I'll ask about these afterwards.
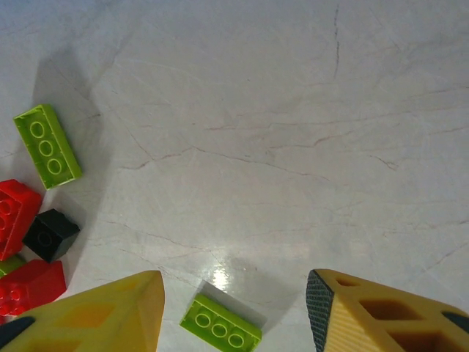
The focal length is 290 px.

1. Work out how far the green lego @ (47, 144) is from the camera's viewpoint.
~23.7 centimetres
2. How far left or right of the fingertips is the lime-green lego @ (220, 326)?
Left by 1.1 centimetres
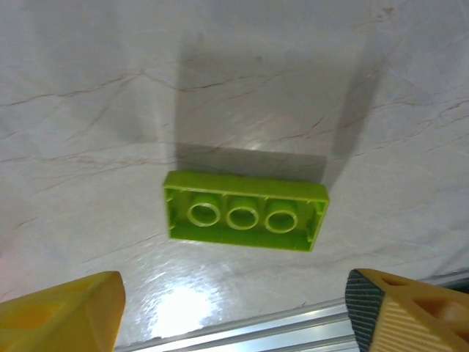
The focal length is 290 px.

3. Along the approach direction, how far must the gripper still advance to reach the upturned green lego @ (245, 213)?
~3.5 centimetres
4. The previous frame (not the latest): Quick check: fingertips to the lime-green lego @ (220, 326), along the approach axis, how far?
~9.3 centimetres
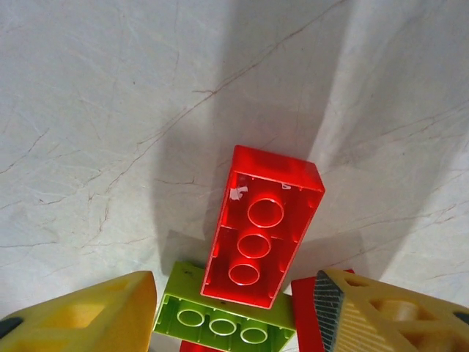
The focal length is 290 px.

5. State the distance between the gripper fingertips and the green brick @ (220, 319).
~5.2 centimetres
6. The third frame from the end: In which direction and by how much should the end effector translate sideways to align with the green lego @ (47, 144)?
Left by 15.4 centimetres
